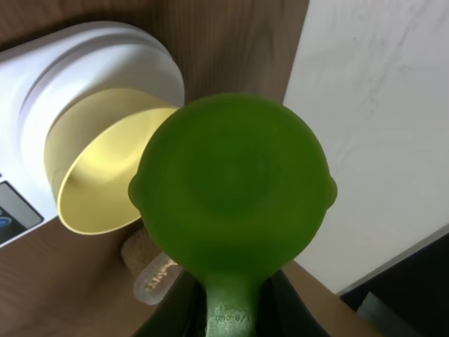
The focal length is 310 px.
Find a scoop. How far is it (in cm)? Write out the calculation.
Pixel: (234, 187)
Endpoints: (141, 159), (299, 253)
Span in pixels = sqrt((299 - 141)^2 + (253 - 159)^2) = 184 px
Actual span ≈ 4.6 cm
Depth = focal length * actual span / span in pixels = 310 * 4.6 / 184 = 7.8 cm
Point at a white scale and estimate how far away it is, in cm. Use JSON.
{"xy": [3, 96], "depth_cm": 18.1}
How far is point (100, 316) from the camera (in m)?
0.575
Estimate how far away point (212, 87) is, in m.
0.381
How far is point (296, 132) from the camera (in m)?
0.074
